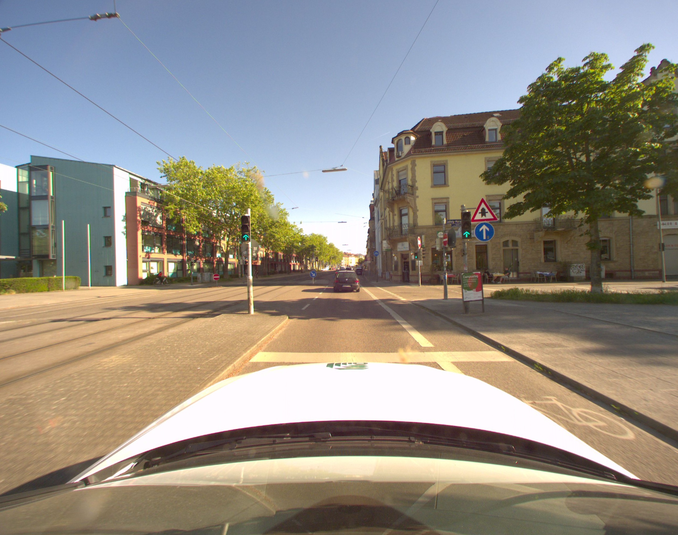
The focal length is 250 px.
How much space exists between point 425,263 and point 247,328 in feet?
63.3

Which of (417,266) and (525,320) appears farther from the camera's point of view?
(417,266)

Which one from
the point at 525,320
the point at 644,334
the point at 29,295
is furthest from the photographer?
the point at 29,295

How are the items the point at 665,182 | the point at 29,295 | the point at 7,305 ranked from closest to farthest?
the point at 665,182 → the point at 7,305 → the point at 29,295

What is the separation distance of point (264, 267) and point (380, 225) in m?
40.0

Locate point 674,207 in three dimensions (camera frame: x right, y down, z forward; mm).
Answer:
(26692, -4663, 20474)

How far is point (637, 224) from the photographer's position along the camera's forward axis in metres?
20.5

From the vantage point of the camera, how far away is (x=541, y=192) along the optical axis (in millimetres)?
8420

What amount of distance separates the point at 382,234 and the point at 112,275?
31722 millimetres

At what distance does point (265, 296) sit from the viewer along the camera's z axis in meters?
14.1

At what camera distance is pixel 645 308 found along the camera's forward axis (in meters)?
7.24

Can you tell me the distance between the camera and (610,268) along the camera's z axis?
20.9 m

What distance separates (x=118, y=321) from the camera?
7726 mm

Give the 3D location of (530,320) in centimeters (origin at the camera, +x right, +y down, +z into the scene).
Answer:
(476, 137, 646)

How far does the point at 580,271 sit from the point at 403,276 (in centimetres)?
1413

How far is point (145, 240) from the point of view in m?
33.0

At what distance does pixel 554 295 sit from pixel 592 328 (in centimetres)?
501

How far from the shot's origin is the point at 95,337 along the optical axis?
5.96 m

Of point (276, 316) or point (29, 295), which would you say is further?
point (29, 295)

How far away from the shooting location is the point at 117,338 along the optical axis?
5.76m

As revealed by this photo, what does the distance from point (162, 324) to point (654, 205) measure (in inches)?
1320

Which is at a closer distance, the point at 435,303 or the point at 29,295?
the point at 435,303

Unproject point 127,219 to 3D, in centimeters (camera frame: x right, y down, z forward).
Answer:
(-2474, -521, 2900)
